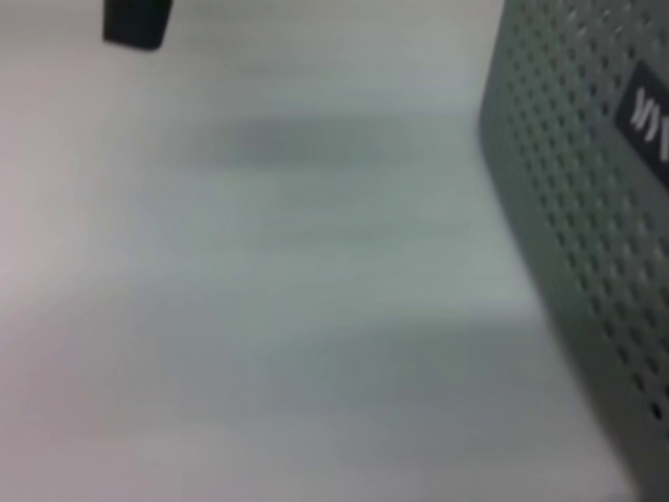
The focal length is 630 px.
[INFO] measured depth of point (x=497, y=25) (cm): 40.8
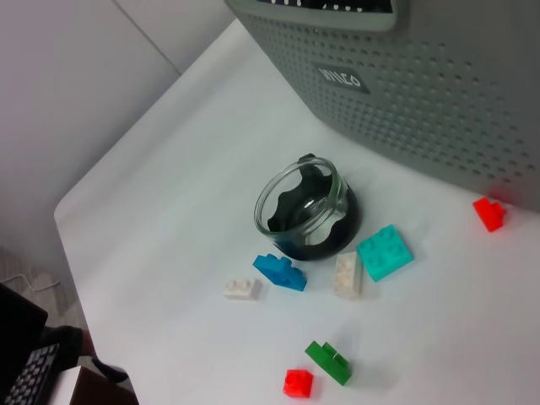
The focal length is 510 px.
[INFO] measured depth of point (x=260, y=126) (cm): 57.7
